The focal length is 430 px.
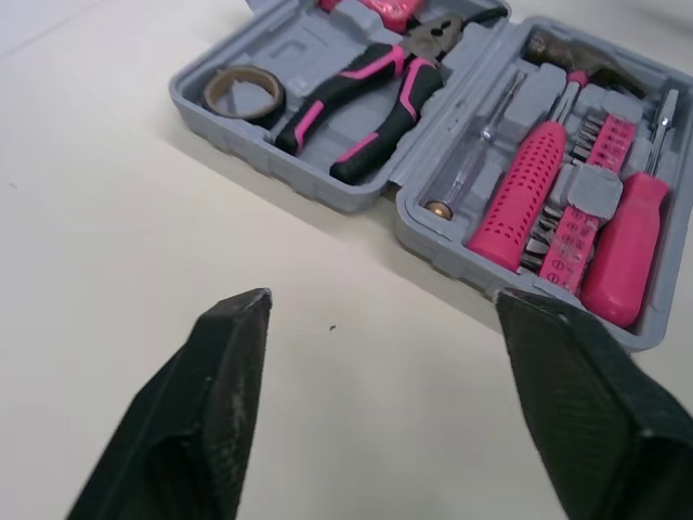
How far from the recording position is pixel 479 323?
0.183 m

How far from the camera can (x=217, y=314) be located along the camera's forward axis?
0.081 meters

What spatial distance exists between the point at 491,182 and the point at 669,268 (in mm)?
83

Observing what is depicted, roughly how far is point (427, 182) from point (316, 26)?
0.471 feet

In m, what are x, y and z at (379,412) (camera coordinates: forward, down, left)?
(0.160, 0.057, -0.011)

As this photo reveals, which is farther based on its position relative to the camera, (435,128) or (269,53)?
(269,53)

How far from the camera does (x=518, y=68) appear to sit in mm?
250

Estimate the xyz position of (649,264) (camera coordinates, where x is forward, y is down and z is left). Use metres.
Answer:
(0.181, 0.002, -0.128)

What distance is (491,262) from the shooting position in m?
0.170

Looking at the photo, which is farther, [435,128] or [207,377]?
[435,128]

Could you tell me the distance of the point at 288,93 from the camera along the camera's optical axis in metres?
0.220

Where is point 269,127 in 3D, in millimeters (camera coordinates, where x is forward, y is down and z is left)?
(211, -65, 40)

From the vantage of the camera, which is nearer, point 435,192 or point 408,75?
point 435,192

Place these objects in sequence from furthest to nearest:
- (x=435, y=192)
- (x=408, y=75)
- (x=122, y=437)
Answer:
(x=408, y=75)
(x=435, y=192)
(x=122, y=437)

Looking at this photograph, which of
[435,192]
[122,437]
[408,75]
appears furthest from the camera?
[408,75]

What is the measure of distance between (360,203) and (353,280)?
3.4 cm

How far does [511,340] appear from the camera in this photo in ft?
0.308

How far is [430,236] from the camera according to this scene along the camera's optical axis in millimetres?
174

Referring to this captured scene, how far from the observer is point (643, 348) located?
161mm

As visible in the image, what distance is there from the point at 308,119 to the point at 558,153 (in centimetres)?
12.5

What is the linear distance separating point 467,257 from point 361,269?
0.152 ft

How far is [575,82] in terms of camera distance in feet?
0.799
